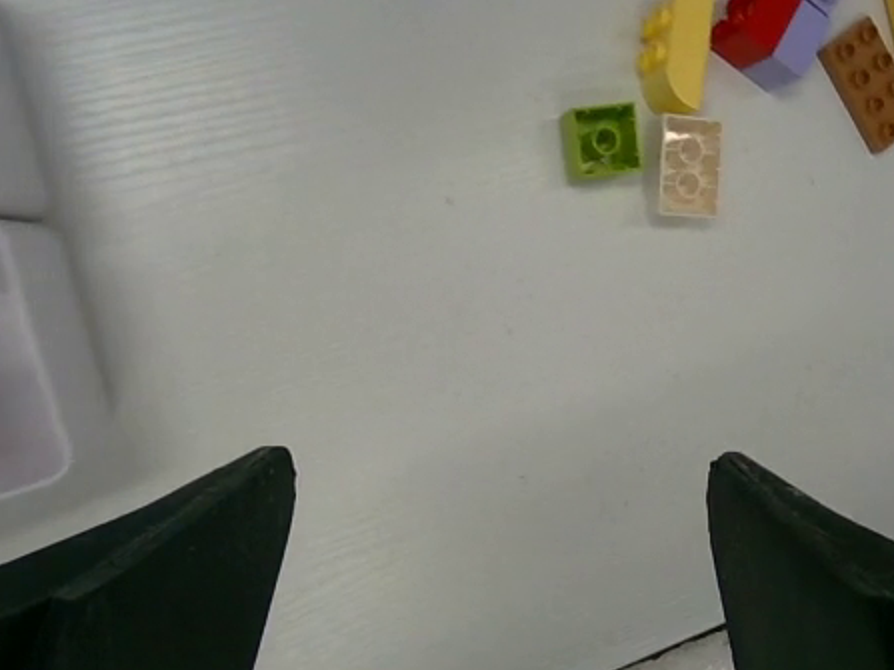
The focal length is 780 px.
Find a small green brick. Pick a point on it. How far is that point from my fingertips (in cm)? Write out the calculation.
Where the fingertips would meet: at (495, 465), depth ≈ 14.9 cm
Small green brick: at (601, 141), depth ≈ 37.3 cm
Forward = object depth − fingertip depth = 37.3 − 14.9 = 22.4 cm
Right of the fingertips ≈ 4.2 cm
Down from the fingertips ≈ -12.9 cm
Distance = √(forward² + right² + down²) = √(22.4² + 4.2² + (-12.9)²) = 26.2 cm
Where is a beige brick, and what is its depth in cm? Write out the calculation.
Position in the image: (691, 165)
Opposite edges: (687, 216), (692, 116)
Span in the image = √((692 − 687)² + (216 − 116)²) = 100 px
True span ≈ 4.7 cm
Distance = focal length × true span / span in the image = 780 × 4.7 / 100 = 36.7 cm
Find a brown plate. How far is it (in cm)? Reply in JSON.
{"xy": [869, 81], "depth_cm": 40.3}
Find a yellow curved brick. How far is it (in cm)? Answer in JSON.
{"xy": [679, 45], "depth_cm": 35.4}
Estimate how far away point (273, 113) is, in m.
0.343
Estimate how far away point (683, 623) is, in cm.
42.8
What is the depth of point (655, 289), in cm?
39.9
